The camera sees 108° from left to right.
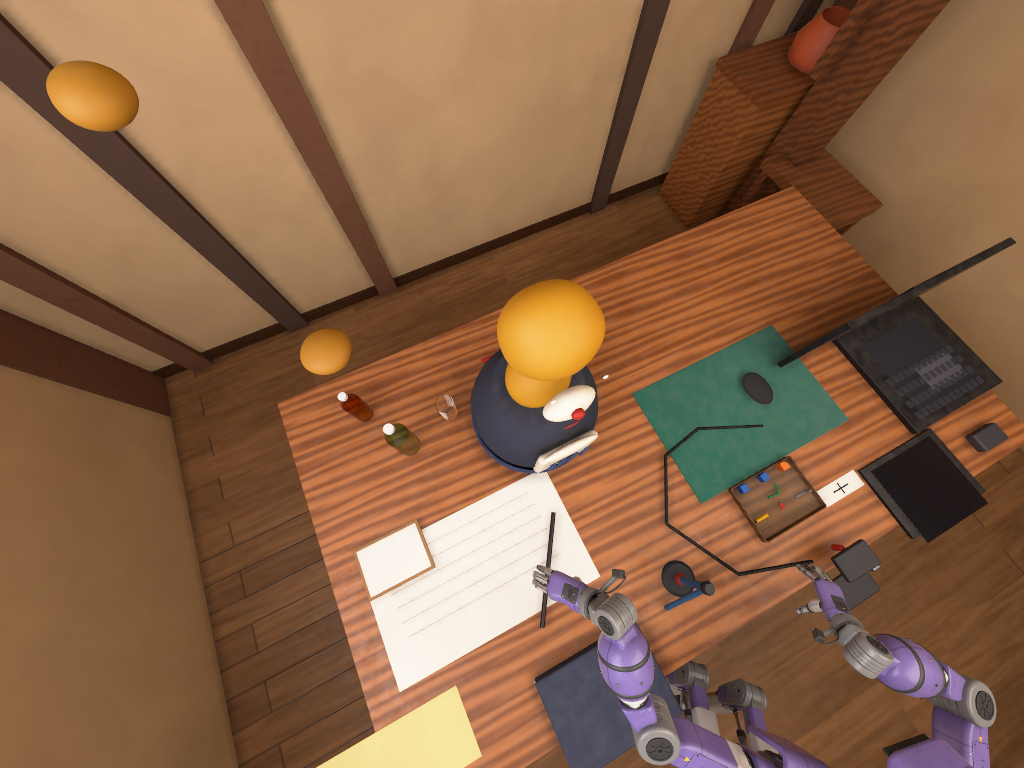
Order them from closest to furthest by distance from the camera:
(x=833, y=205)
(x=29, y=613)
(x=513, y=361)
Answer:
(x=513, y=361) < (x=29, y=613) < (x=833, y=205)

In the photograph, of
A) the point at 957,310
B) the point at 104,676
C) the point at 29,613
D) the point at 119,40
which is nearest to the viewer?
the point at 119,40

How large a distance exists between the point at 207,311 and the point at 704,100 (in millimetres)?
3010

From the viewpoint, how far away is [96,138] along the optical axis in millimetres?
1198

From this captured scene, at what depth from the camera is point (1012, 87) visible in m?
1.697

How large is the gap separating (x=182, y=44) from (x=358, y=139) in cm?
57.5

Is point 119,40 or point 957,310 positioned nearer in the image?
point 119,40

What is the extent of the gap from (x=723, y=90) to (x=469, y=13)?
1.484 m

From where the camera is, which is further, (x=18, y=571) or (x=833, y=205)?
(x=833, y=205)

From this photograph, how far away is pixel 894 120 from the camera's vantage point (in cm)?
209.3

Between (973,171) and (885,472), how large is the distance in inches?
70.58

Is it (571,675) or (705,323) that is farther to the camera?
(705,323)

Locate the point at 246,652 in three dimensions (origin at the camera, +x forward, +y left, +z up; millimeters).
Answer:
(1800, 1272, -1286)

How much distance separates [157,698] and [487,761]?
1.369 metres

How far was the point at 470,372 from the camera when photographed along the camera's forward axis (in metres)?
1.500

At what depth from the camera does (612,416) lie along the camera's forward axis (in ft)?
4.743

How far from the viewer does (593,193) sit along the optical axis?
2589 mm

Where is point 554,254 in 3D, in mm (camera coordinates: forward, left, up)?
(2613, -296, 900)

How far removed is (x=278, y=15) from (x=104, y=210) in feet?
3.174

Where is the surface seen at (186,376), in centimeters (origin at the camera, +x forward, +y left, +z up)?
(227.2, 196.8, 4.5)

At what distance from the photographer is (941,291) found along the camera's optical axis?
7.268ft

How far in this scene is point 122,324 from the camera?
1.801 m

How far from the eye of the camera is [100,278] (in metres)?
1.607
